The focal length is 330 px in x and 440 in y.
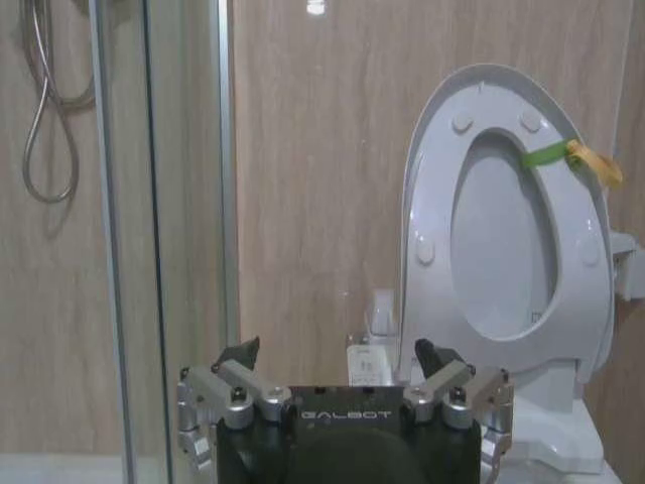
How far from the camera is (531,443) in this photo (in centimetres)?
62.2

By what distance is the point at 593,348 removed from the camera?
61.0 centimetres

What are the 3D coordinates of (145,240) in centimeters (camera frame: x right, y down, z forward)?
(-26.3, -0.2, 47.5)

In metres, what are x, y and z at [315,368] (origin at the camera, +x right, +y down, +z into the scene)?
(-0.026, 0.279, 0.960)

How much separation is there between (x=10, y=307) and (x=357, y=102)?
42.84 inches

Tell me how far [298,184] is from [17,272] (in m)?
0.85

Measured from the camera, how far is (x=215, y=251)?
769mm

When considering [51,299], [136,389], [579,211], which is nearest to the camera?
[136,389]

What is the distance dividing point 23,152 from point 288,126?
0.75 m

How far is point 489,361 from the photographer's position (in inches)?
24.56

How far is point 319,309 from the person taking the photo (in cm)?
93.6

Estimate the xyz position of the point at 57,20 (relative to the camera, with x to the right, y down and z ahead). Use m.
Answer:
(-0.713, -0.444, 0.867)

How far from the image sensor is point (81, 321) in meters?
0.97

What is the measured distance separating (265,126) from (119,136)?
458 mm

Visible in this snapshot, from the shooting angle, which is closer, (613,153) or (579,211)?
(579,211)

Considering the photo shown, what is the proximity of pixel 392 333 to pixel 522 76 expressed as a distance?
494 mm

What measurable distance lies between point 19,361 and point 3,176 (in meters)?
0.41

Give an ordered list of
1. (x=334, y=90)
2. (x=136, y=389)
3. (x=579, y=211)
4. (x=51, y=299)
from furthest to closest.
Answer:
(x=51, y=299) > (x=334, y=90) > (x=579, y=211) > (x=136, y=389)

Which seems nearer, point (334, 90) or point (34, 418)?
point (334, 90)

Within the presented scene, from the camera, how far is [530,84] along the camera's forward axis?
2.093 ft

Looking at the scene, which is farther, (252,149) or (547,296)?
(252,149)

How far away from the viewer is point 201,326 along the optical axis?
2.459 feet

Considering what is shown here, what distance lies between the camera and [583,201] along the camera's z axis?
605 millimetres
